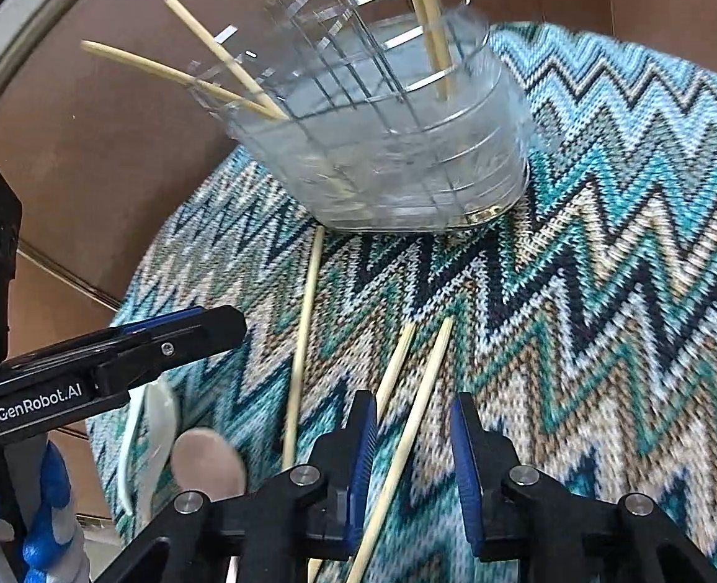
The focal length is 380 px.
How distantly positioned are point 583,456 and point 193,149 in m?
0.457

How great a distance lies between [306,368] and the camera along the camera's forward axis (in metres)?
0.207

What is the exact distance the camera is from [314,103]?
0.461ft

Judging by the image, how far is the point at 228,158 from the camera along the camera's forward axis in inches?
14.86

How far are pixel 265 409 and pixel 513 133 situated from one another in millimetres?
194

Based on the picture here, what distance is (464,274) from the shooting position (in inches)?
7.35

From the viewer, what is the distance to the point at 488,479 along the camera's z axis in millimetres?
71

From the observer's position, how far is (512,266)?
0.176 metres

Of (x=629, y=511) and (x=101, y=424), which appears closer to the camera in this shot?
(x=629, y=511)

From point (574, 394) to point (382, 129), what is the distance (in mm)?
133

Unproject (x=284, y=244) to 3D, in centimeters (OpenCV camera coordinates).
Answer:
(-5.2, -3.3, 26.4)

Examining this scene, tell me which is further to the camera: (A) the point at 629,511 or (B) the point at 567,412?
(B) the point at 567,412

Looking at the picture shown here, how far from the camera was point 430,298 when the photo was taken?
19.0cm

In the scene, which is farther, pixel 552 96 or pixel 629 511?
pixel 552 96

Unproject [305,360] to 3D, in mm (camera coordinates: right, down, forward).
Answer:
(-30, 38, 209)

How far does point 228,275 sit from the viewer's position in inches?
11.07

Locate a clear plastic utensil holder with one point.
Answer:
[403,149]

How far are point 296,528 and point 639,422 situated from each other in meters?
0.134
